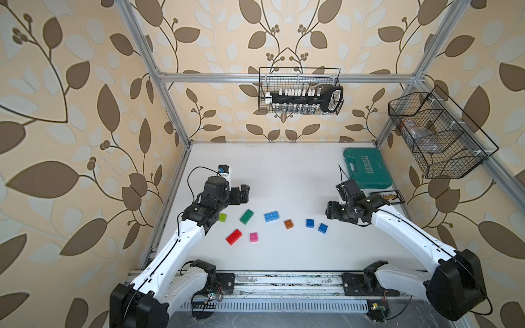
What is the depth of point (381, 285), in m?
0.631
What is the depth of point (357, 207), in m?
0.591
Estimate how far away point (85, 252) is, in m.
0.600
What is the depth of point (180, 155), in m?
1.227
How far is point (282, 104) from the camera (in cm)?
86.6
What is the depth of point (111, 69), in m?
0.694
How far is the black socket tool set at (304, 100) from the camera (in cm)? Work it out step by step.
Physical size ≈ 10.7 cm
Edge pixels: (304, 88), (304, 113)
Apparent size = 113 - 88 = 25 px
Focal length ≈ 200 px
Distance = focal length · physical size / apparent size = 200 · 10.7 / 25 = 85.6 cm
